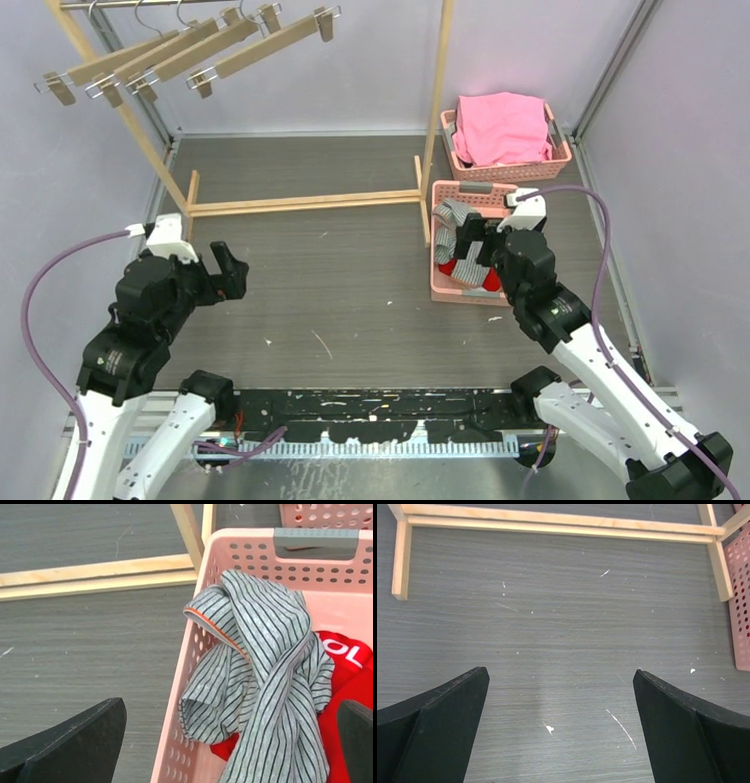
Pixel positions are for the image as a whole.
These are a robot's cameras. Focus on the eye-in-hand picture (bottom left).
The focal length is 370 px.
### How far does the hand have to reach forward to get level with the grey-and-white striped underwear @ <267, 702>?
6.4 cm

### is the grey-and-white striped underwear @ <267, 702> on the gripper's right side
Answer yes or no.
yes

